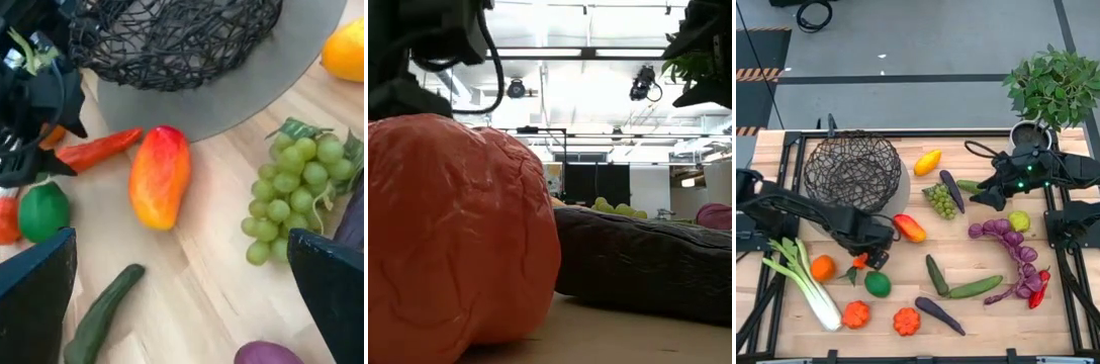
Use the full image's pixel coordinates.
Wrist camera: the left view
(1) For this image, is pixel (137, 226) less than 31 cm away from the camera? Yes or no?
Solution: No.
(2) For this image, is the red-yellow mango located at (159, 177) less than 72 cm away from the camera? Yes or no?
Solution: Yes.
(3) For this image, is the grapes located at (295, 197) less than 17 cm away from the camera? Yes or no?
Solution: No.
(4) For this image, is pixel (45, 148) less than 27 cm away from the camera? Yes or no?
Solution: No.
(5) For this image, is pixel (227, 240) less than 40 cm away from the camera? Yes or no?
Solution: Yes.
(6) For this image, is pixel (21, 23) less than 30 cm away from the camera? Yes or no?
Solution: No.
